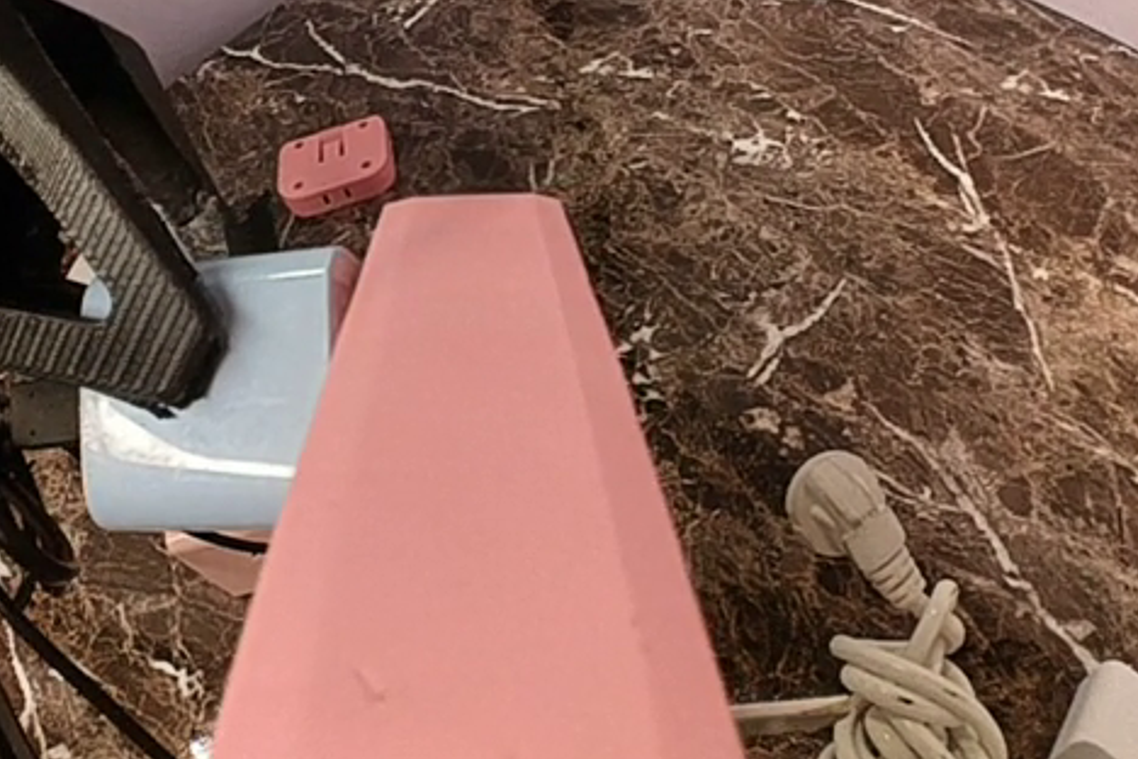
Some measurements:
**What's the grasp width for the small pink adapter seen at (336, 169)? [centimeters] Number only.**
6.8

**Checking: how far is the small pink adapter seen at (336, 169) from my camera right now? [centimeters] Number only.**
44.7

